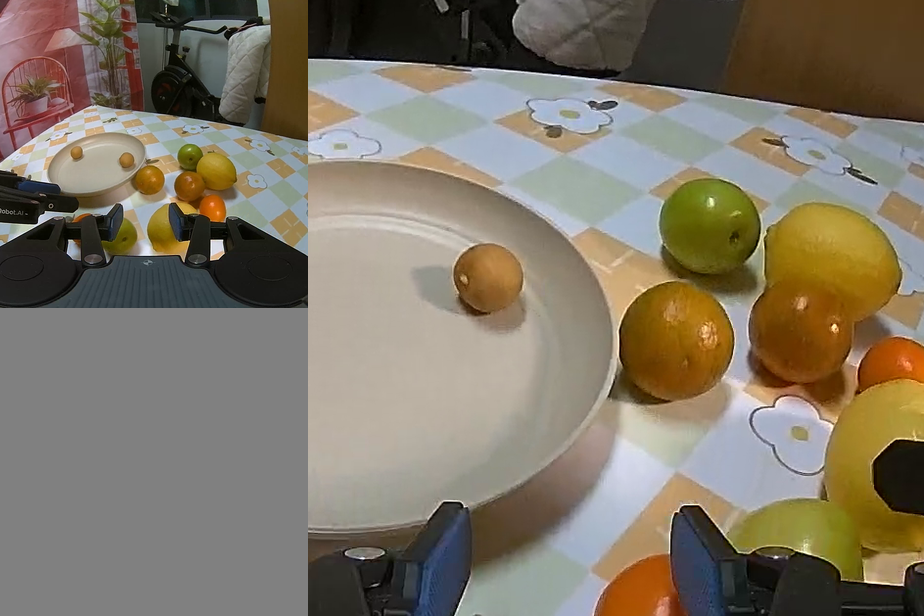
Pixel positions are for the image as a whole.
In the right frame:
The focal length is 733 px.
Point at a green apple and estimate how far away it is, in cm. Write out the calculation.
Position in the image: (710, 224)
Endpoints: (661, 236), (760, 217)
Span in the image = sqrt((760 - 661)**2 + (236 - 217)**2) = 101 px
Real span ~ 4.9 cm
Depth = focal length * real span / span in the image = 733 * 4.9 / 101 = 35.6 cm
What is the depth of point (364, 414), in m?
0.25
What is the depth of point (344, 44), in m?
1.23
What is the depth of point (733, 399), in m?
0.30
